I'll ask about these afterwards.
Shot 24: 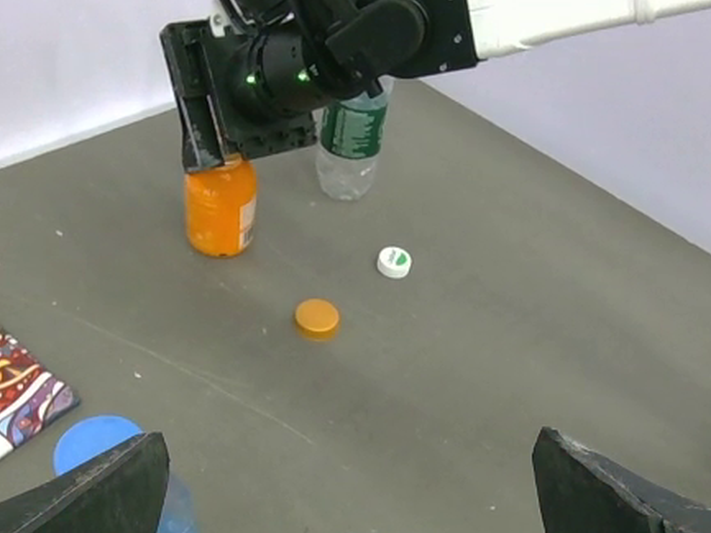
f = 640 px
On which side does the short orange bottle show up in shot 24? left
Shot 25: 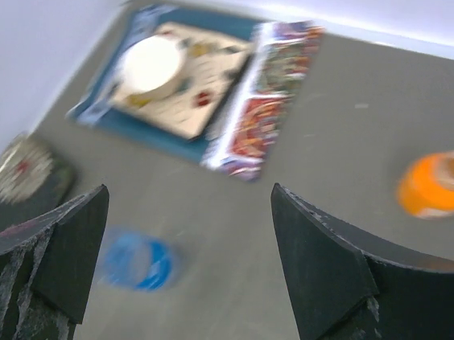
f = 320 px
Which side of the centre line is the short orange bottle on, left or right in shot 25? right
